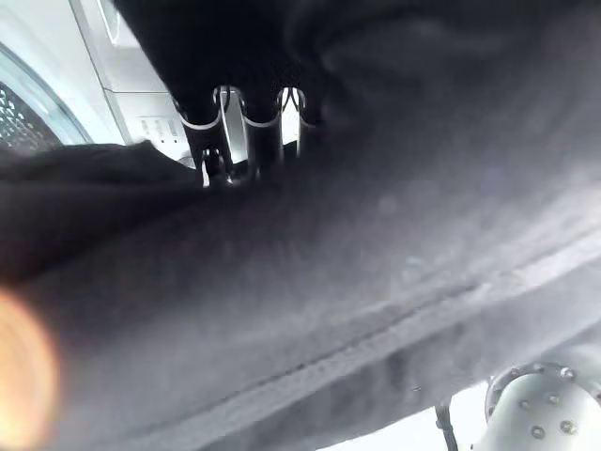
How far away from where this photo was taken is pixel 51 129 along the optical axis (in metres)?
0.31

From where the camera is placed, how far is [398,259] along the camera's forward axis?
62mm

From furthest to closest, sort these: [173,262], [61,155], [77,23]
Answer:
[77,23], [61,155], [173,262]

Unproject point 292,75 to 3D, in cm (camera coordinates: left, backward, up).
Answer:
(0.4, -7.1, 4.1)

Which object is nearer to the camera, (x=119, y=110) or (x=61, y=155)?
(x=61, y=155)

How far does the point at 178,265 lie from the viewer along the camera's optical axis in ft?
0.20

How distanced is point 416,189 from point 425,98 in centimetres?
1.9

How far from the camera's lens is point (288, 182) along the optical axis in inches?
2.46

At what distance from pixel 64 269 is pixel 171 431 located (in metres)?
0.04

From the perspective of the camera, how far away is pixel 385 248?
62 mm

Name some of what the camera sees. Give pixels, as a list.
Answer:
- black cloth (376, 234)

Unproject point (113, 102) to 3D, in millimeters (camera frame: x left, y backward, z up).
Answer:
(189, -285, 137)

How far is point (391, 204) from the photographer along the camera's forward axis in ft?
0.20

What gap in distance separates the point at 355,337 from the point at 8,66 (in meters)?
0.39

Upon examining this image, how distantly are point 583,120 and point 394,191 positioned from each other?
38 mm

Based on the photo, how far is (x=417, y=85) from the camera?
0.06m

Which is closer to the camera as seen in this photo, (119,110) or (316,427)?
(316,427)

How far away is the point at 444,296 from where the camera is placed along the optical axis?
0.216 feet
